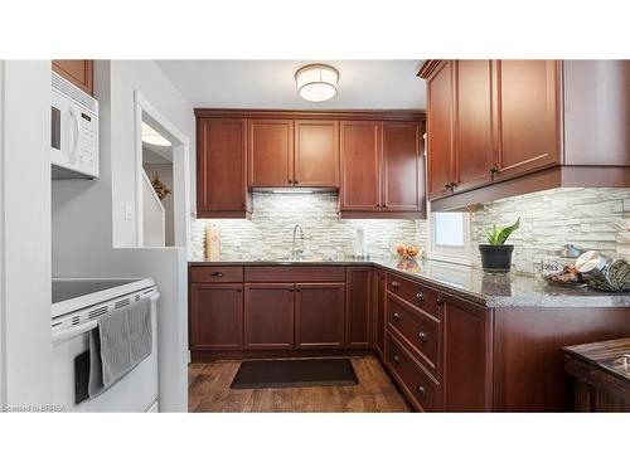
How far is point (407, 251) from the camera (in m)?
3.027
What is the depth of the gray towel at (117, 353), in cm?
116.5
